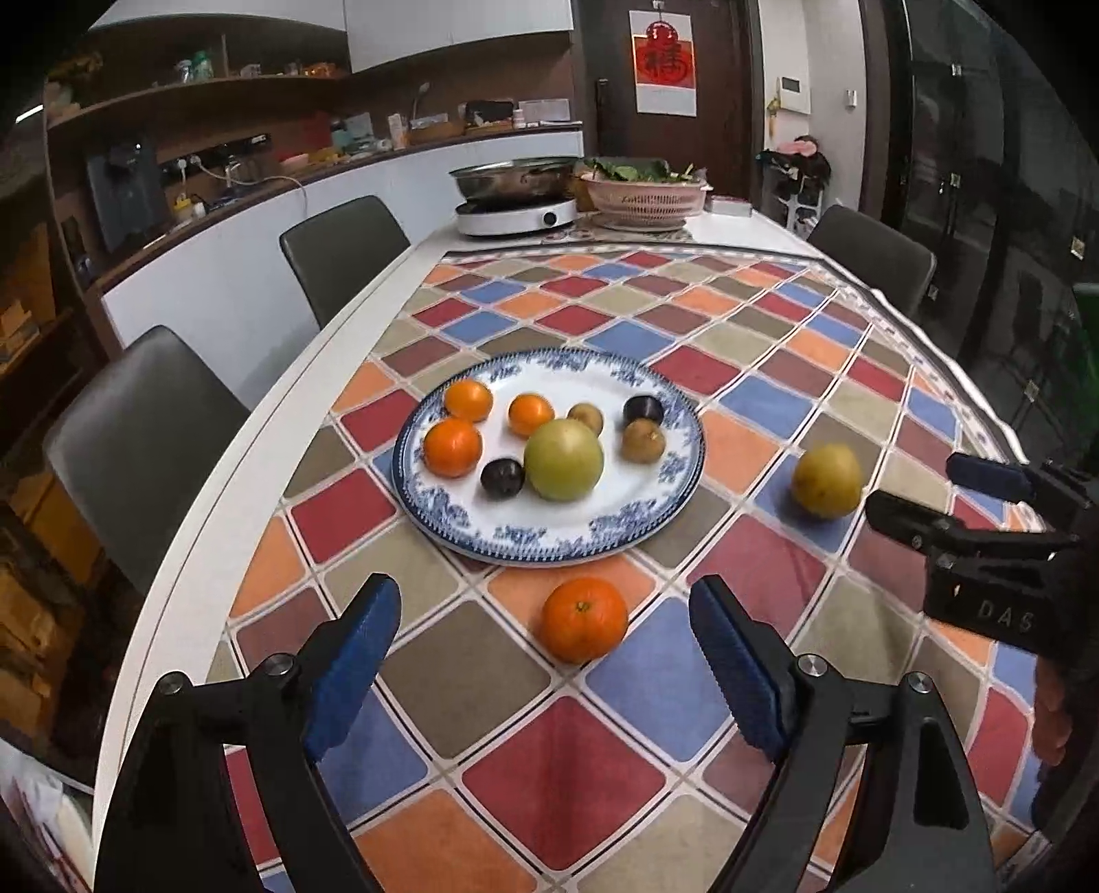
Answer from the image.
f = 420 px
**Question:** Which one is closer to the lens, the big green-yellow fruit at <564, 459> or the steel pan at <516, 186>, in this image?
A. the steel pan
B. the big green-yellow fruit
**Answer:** B

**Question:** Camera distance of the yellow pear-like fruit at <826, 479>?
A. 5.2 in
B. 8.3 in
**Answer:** B

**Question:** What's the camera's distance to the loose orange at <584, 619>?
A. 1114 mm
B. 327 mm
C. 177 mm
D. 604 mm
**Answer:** C

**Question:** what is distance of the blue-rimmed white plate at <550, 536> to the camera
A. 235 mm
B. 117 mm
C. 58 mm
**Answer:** A

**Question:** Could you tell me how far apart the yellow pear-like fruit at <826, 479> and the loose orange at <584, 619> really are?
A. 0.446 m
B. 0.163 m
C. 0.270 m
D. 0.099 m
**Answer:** B

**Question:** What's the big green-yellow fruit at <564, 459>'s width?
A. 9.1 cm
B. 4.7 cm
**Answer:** B

